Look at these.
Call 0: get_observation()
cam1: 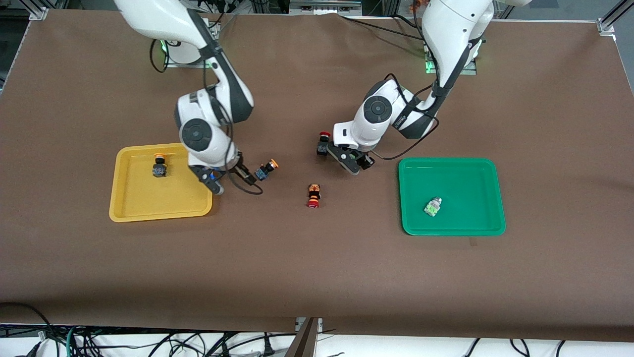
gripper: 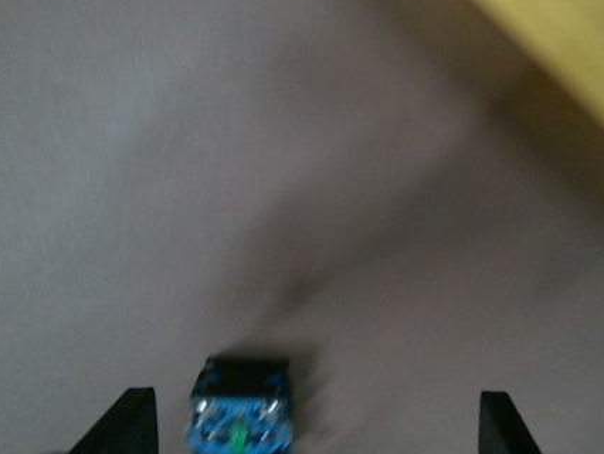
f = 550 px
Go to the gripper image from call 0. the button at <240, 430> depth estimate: 0.201 m
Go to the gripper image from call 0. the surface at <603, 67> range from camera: 0.181 m
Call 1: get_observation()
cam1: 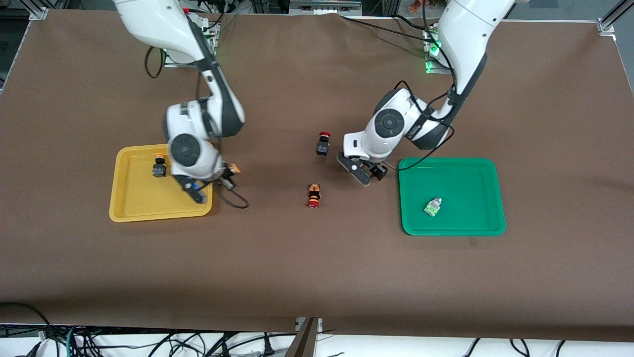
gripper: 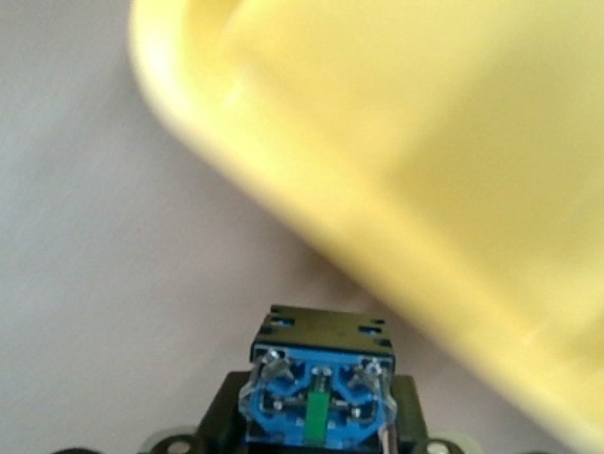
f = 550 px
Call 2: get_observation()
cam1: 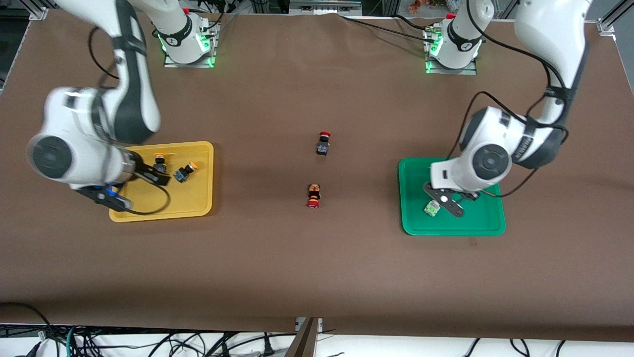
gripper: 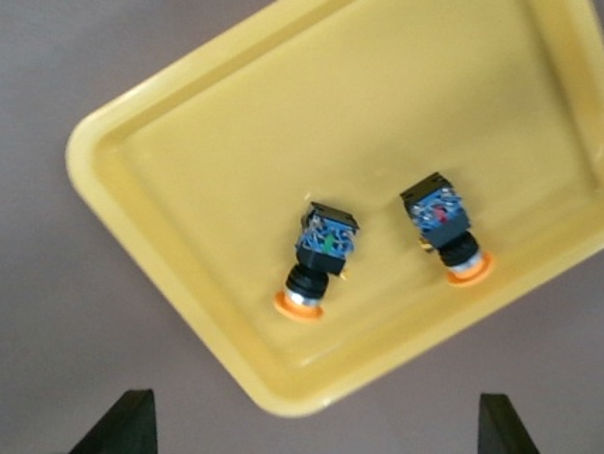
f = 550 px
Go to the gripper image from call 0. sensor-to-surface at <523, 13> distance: 0.177 m
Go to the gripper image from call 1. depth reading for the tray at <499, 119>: 0.204 m
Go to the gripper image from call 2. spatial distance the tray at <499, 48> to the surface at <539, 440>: 0.353 m
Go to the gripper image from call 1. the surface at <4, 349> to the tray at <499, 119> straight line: 0.204 m
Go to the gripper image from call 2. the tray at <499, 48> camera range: 0.354 m
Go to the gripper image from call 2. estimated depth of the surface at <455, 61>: 0.356 m
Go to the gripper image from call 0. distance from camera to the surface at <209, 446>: 0.204 m
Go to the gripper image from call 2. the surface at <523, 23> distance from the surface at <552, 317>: 0.237 m
